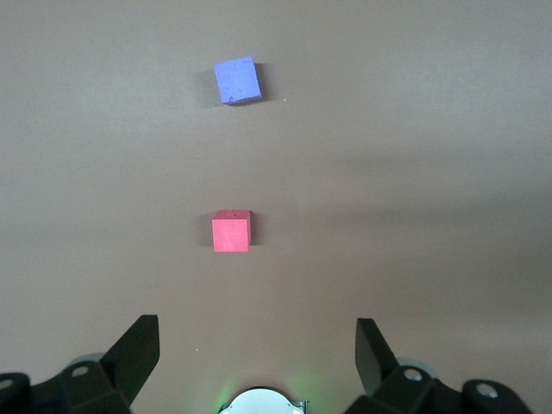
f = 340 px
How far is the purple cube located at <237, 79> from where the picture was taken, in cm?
I'd estimate 51.2 centimetres.

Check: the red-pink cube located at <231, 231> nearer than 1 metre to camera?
Yep

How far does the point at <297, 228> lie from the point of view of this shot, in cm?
Estimated at 63.4 centimetres.

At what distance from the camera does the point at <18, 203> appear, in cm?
About 61.7 centimetres from the camera.

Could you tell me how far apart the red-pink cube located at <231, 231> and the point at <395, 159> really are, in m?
It comes to 0.319 metres.

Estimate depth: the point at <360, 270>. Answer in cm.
The point at <360, 270> sits about 65.6 centimetres away.

